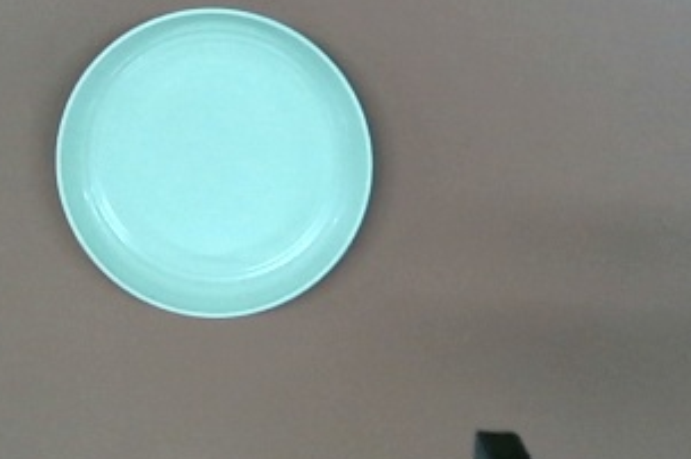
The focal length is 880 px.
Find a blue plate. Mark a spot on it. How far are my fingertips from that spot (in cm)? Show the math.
Where the fingertips would meet: at (222, 451), depth: about 16.4 cm
Blue plate: at (212, 132), depth: about 56.9 cm
Ahead = object depth - fingertip depth = 56.9 - 16.4 = 40.5 cm
Right of the fingertips: about -3.3 cm
Down from the fingertips: about -5.8 cm
Straight-line distance = sqrt(ahead^2 + right^2 + down^2) = sqrt(40.5^2 + (-3.3)^2 + (-5.8)^2) = 41.0 cm
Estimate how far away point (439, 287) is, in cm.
59.1
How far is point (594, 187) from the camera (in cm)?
57.9
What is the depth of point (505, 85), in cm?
56.9
